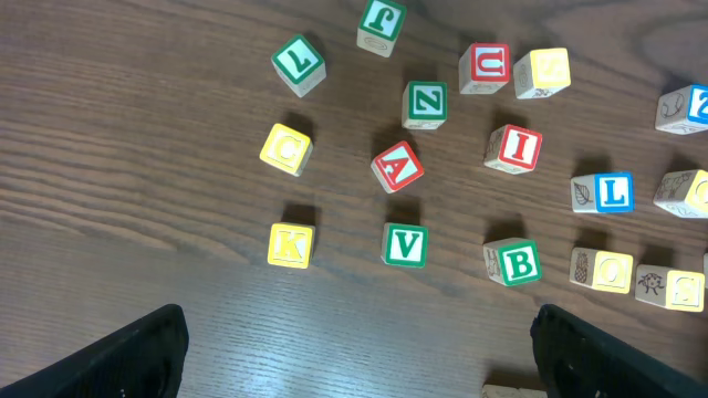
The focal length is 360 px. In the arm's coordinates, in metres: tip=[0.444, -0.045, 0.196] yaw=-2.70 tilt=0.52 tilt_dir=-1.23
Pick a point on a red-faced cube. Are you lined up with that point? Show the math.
Red-faced cube: at (396, 167)
Going straight down, the gripper lands at: (340, 256)
Gap right in the image: about 0.041 m
Gap up in the image: about 0.069 m
Image right, in the arm's axes = (cos(yaw), sin(yaw)) = (cos(-2.70), sin(-2.70)) = (-0.904, -0.427)
Image up, in the arm's axes = (-sin(yaw), cos(yaw)) = (0.427, -0.904)
Move = gap right * image right + gap up * image up = 0.041 * (-0.904, -0.427) + 0.069 * (0.427, -0.904) = (-0.008, -0.080) m
Target = tip + move = (0.444, -0.045) + (-0.008, -0.080) = (0.436, -0.125) m
Distance to move = sqrt((-0.008)^2 + (-0.080)^2) = 0.080 m
Lined up (within 0.02 m)? 0.080 >= 0.02, so no
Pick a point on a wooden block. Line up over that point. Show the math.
Wooden block: at (389, 23)
Going straight down, the gripper lands at: (340, 256)
Gap right in the image: about 0.035 m
Gap up in the image: about 0.179 m
Image right, in the arm's axes = (cos(yaw), sin(yaw)) = (cos(-2.70), sin(-2.70)) = (-0.904, -0.427)
Image up, in the arm's axes = (-sin(yaw), cos(yaw)) = (0.427, -0.904)
Move = gap right * image right + gap up * image up = 0.035 * (-0.904, -0.427) + 0.179 * (0.427, -0.904) = (0.045, -0.177) m
Target = tip + move = (0.444, -0.045) + (0.045, -0.177) = (0.489, -0.222) m
Distance to move = sqrt(0.045^2 + (-0.177)^2) = 0.183 m
Already lined up (within 0.02 m)? 0.183 >= 0.02, so no
